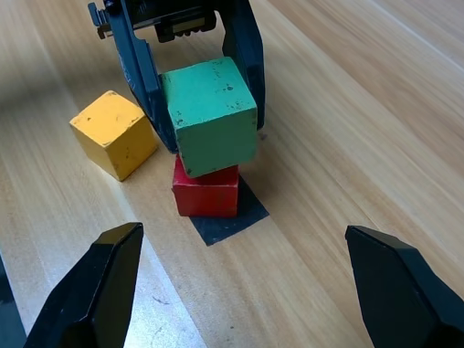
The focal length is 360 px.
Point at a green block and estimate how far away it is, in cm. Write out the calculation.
Pixel: (212, 104)
Endpoints: (201, 63), (227, 167)
Apparent span = √((227 - 201)² + (167 - 63)²) = 107 px
Actual span ≈ 5.9 cm
Distance = focal length × actual span / apparent span = 360 × 5.9 / 107 = 19.9 cm
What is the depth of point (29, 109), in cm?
30.4
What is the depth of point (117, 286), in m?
0.097
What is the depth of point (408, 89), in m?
0.292
